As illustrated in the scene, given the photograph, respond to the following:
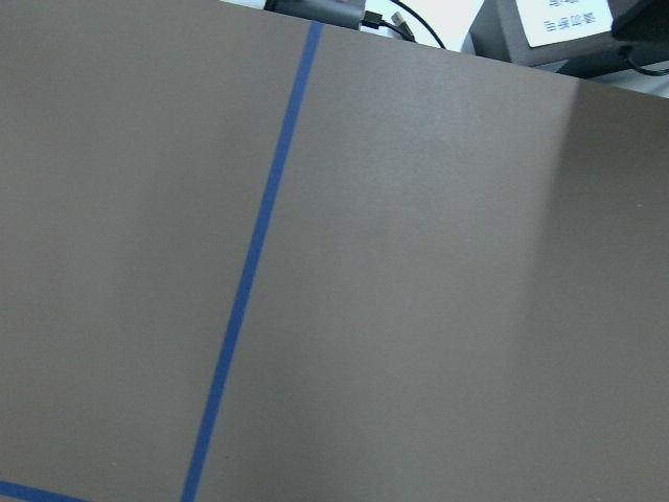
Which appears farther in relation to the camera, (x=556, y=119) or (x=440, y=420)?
(x=556, y=119)

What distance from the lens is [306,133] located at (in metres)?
0.387

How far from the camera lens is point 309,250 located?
37.7 centimetres

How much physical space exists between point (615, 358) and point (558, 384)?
50mm

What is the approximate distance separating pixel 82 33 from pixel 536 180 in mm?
386

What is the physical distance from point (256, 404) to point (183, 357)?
0.066 m

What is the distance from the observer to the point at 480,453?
36.5cm

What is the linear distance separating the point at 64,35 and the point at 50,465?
335mm

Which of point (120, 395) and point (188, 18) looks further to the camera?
point (188, 18)

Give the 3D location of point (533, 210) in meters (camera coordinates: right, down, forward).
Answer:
(0.159, -0.031, 0.386)

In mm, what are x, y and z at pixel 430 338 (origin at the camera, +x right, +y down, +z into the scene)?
(74, 69, 373)

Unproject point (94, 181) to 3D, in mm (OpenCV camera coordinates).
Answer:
(-188, -53, 377)

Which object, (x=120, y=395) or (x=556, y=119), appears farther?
(x=556, y=119)

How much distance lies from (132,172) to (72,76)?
93 mm

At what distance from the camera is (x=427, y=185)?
386 mm

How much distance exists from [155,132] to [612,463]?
1.437 ft

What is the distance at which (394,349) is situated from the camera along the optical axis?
0.371m

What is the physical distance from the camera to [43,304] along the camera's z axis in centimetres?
36.6

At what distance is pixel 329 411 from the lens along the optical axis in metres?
0.364

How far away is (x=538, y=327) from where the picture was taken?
0.376 metres

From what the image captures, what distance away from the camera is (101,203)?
0.375 meters
